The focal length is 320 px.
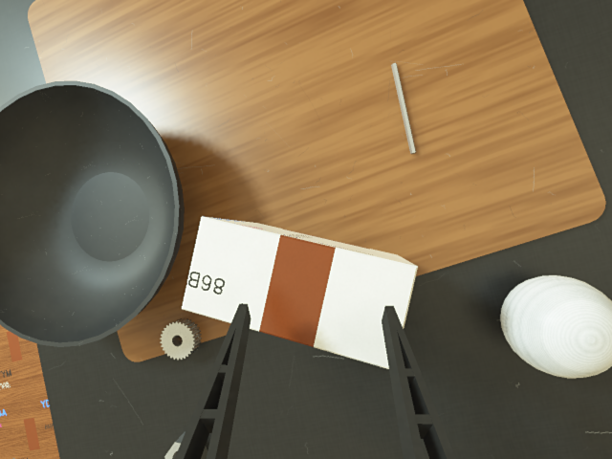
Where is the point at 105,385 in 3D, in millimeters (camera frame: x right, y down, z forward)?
(-169, 132, 271)

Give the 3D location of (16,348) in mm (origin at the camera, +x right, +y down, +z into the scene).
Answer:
(-919, 378, 1020)

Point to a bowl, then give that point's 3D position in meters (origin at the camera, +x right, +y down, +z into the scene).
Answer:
[82,213], at (-0.188, -0.013, 0.270)

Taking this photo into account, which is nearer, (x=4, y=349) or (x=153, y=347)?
(x=153, y=347)

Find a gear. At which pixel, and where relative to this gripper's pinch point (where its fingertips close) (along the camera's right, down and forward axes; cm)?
(175,339), offset (-10.6, 5.1, 11.6)

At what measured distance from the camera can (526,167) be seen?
215 millimetres

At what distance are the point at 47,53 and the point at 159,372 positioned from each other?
0.967 ft

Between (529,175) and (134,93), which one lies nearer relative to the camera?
(529,175)

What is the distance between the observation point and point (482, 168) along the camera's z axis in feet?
0.721

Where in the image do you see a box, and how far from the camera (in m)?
(298, 286), 0.151 m

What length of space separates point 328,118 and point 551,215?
0.165 metres

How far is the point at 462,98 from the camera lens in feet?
0.731

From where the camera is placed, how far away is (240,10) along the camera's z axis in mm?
253

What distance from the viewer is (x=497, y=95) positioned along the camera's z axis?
219 mm

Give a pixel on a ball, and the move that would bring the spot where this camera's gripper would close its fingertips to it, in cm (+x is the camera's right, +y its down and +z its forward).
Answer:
(559,326), offset (12.6, 1.5, 3.1)

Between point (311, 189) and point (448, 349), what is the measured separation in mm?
149

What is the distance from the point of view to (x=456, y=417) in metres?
0.222

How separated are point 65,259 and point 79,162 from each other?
8.3cm

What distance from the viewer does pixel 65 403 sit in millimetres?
277

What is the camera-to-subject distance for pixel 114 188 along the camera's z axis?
10.44 inches
